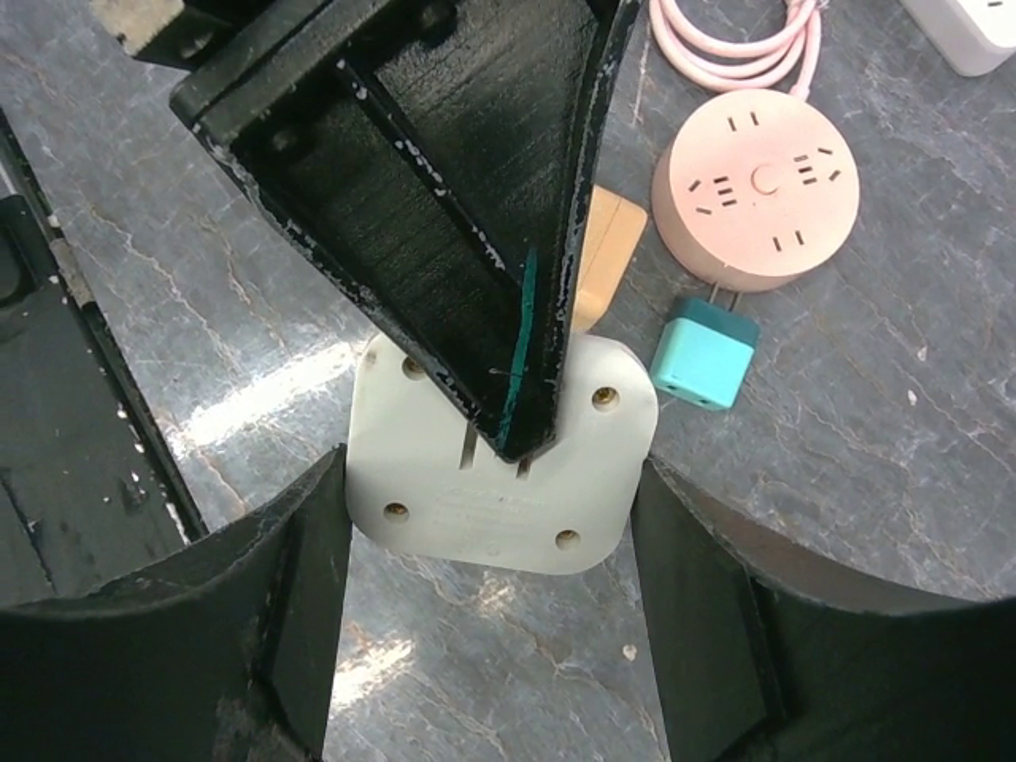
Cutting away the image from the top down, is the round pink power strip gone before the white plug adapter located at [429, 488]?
Yes

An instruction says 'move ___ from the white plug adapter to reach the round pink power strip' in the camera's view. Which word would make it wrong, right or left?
Left

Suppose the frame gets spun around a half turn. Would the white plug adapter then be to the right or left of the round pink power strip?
Right

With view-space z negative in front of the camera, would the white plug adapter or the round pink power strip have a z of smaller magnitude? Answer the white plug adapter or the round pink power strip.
The white plug adapter

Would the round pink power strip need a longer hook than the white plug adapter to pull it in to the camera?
Yes

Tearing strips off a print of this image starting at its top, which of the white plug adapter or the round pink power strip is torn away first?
The round pink power strip

